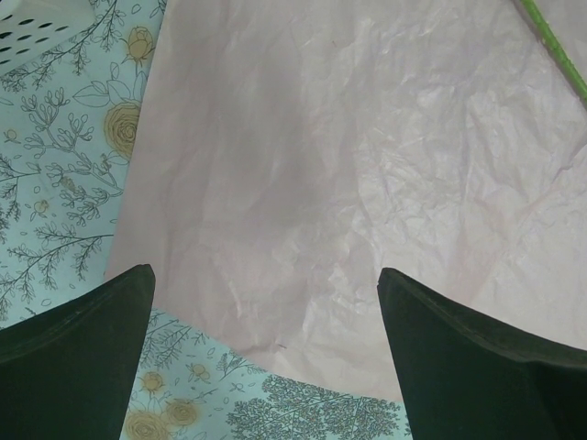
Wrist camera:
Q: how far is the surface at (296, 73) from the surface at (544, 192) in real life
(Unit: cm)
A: 17.8 cm.
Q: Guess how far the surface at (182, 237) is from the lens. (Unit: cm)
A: 28.5 cm.
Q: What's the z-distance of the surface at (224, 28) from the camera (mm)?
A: 241 mm.
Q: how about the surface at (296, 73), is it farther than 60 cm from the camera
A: No.
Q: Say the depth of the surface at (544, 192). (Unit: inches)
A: 10.4 in.
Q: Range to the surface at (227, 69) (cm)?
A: 24.8 cm.
